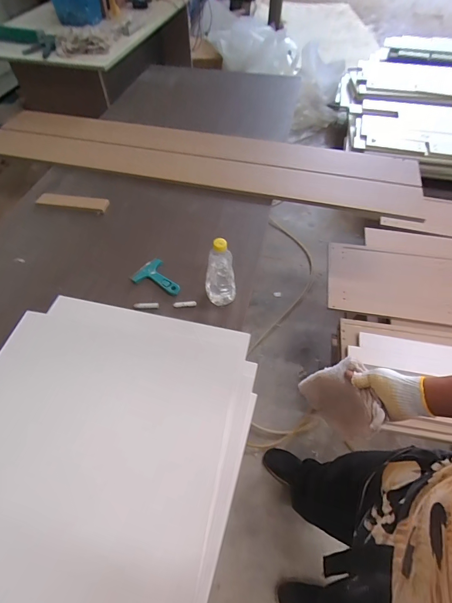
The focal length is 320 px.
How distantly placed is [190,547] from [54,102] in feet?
6.262

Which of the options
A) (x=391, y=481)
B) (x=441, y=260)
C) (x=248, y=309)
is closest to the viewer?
(x=391, y=481)

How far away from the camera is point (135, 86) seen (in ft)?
5.149

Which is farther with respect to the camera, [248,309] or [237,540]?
[248,309]

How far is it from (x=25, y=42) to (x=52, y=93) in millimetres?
195

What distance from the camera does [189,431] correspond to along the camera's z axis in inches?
23.39

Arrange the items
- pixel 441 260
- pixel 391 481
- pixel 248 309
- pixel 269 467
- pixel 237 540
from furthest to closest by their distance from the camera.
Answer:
1. pixel 248 309
2. pixel 441 260
3. pixel 269 467
4. pixel 237 540
5. pixel 391 481

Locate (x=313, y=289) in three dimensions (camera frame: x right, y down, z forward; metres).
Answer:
(0.442, -0.058, 1.634)

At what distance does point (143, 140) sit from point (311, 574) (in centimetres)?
155.2

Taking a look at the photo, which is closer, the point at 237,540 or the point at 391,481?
the point at 391,481

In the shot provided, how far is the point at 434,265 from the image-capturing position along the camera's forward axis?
124.4cm

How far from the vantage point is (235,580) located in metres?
0.987

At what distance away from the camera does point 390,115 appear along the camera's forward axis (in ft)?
6.669

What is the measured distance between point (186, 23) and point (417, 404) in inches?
96.92

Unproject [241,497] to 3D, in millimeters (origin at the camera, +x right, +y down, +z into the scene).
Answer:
(52, 658, 1091)

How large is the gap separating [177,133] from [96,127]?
34.0 cm

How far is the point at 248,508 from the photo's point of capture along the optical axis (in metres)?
1.072

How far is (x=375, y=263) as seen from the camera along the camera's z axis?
125.2cm

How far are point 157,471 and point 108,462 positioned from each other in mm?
83

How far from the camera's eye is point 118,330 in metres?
0.632

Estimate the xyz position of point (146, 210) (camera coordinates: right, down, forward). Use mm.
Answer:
(-282, -321, 1147)

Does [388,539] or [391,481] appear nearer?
[388,539]

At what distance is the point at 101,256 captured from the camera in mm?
911
